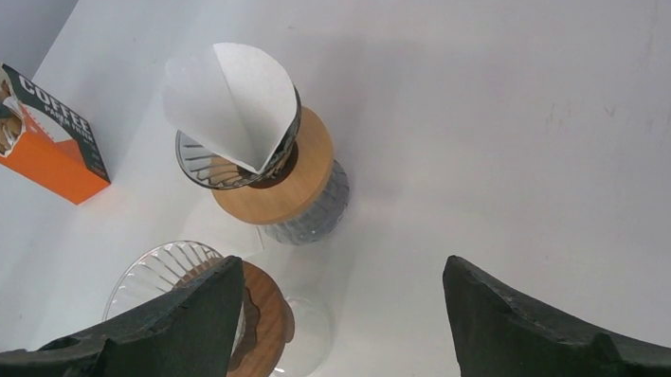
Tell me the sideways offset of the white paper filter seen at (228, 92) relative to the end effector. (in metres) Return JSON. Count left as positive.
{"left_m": 0.097}

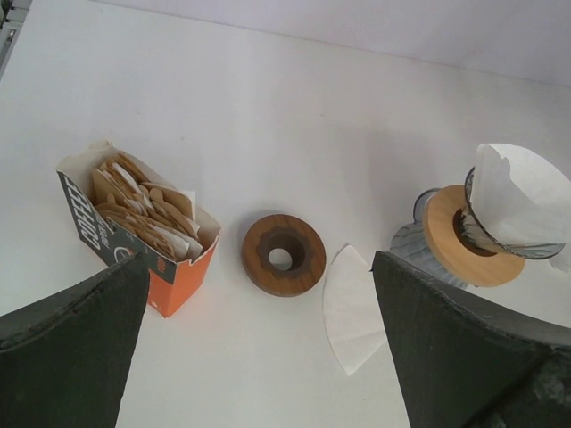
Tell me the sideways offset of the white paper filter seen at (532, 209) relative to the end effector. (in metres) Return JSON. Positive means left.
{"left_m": -0.234}

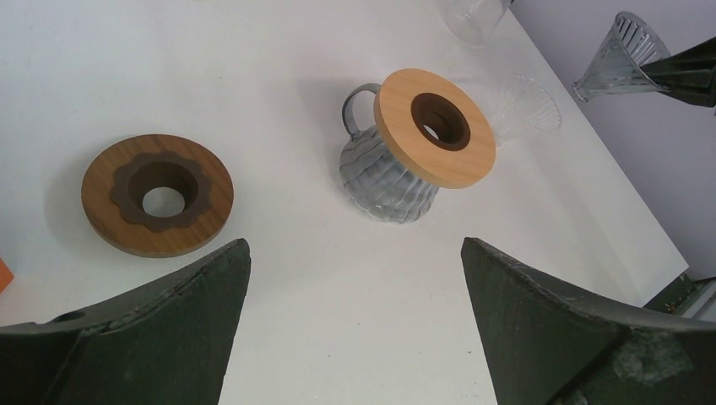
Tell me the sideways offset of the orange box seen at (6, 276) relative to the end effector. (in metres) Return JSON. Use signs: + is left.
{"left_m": 0.214}

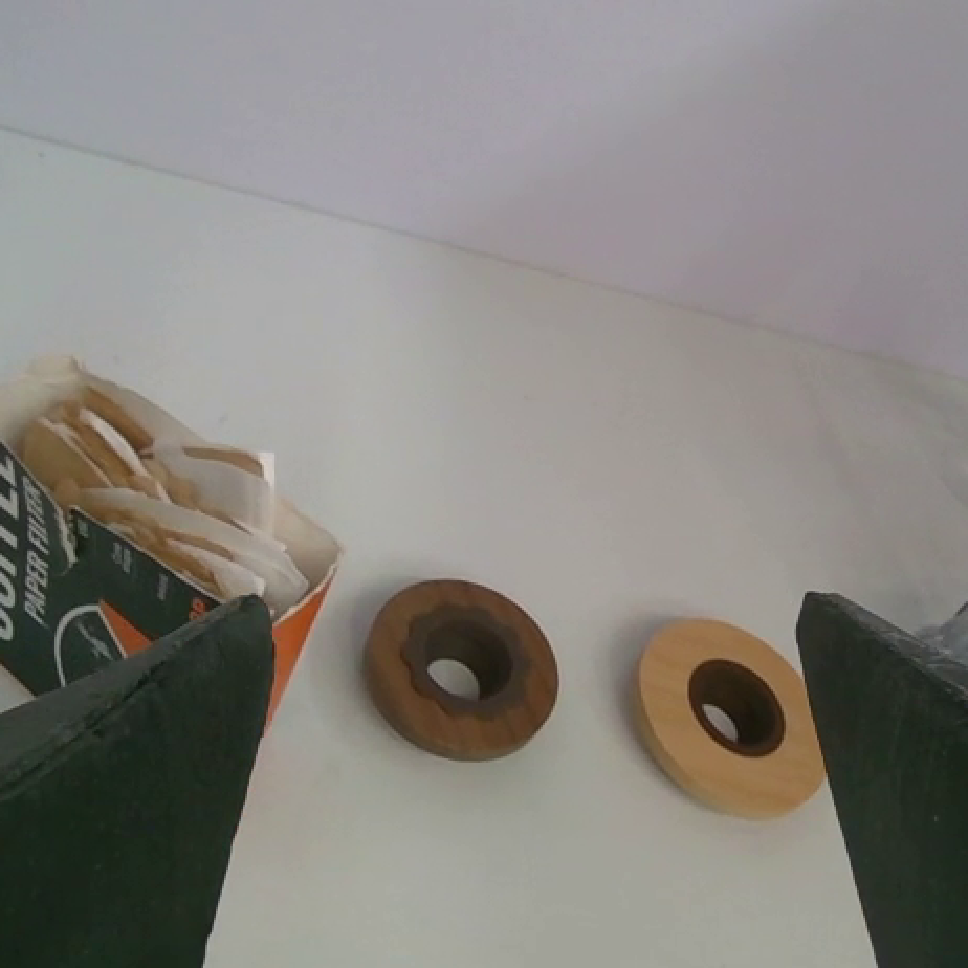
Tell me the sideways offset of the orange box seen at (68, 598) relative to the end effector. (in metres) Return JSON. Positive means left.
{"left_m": 0.175}

